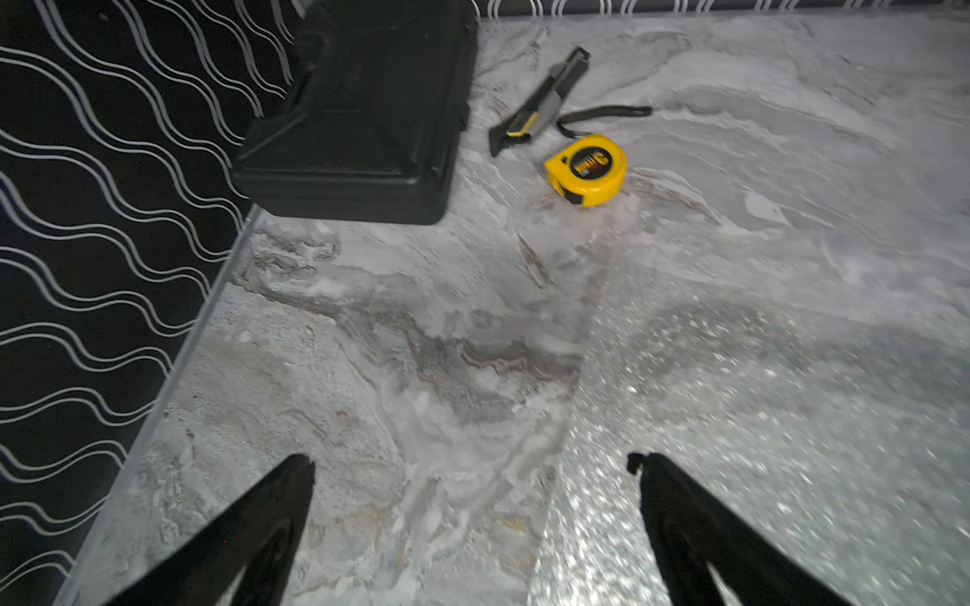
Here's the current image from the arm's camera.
Input: Sideways and up-down adjustment to point the claw at the grey-and-black utility knife @ x=540, y=100?
Output: Right by 6.2 cm / up by 9.2 cm
Input: What would it take, sideways and vertically, for the arm to point at the black plastic tool case @ x=361, y=121?
Output: Left by 10.3 cm / up by 7.6 cm
Input: Relative to the gripper's current aim, how far over and up or down is the round yellow tape measure @ x=586, y=168?
Output: Right by 9.2 cm / up by 4.3 cm
Input: Along the line the hand is pointing, how far ahead of the fingertips does the black plastic tool case @ x=361, y=121 lie?
Output: 26.9 cm
Input: If I'm looking through this camera, how far away is the round yellow tape measure @ x=586, y=168?
Output: 28.7 cm
